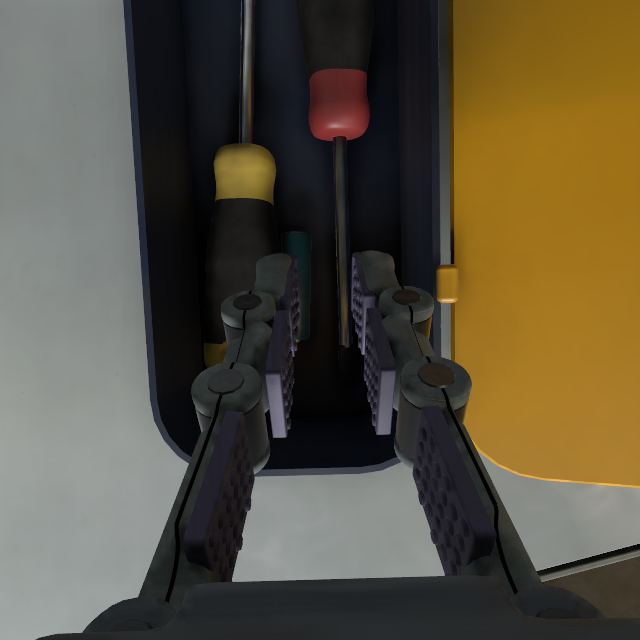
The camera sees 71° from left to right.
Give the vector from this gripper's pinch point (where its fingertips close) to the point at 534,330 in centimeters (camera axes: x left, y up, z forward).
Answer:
(-7.1, -0.7, 1.2)

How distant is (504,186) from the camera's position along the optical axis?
0.493 ft

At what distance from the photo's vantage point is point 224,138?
0.210 m

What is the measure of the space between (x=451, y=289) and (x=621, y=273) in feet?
0.175

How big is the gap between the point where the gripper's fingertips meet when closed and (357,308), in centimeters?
1.0

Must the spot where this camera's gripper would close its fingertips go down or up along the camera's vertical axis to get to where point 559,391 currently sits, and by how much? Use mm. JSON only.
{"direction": "down", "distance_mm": 27}

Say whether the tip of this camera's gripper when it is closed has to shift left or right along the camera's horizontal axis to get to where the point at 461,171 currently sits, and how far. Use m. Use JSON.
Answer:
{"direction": "right", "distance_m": 0.046}

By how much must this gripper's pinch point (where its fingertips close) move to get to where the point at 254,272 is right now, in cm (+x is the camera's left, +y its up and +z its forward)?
(2.9, 1.7, 4.6)

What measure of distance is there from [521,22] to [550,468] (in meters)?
0.148

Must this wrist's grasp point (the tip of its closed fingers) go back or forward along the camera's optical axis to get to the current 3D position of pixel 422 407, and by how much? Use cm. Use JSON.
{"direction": "back", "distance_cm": 5.0}

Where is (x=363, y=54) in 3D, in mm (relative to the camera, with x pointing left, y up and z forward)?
(-18, 110, 185)

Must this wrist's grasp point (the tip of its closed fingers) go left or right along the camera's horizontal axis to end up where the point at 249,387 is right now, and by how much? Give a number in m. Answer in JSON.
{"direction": "left", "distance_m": 0.017}

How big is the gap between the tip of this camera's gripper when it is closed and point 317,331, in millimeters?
78

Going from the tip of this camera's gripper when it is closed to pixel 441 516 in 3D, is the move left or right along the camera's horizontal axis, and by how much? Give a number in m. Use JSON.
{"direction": "right", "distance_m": 0.020}

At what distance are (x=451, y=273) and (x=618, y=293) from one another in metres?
0.053

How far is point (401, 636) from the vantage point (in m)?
0.045

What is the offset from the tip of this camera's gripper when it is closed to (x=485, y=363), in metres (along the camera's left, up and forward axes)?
(-0.056, -0.018, 0.017)

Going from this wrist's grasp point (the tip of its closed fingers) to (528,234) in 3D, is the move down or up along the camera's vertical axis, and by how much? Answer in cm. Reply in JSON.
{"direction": "up", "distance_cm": 2.6}

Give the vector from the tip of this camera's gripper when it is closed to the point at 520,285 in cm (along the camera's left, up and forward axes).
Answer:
(-6.6, 0.9, 1.2)

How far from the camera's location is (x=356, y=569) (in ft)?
0.765
